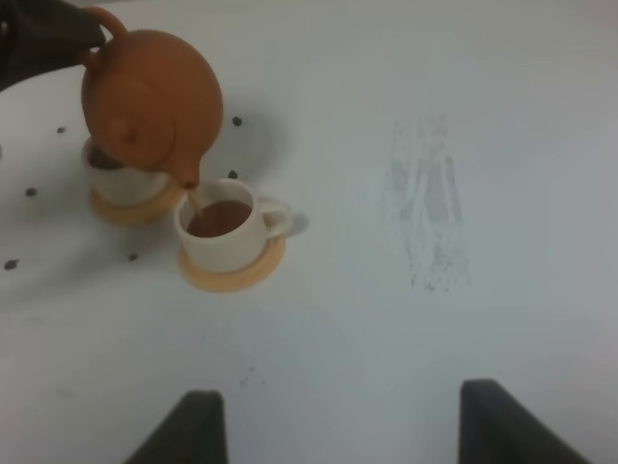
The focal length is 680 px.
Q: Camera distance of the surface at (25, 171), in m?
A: 0.552m
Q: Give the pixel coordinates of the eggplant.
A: Not found
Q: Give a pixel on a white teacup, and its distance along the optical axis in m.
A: (221, 226), 0.454m
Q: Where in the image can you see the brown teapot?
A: (153, 94)
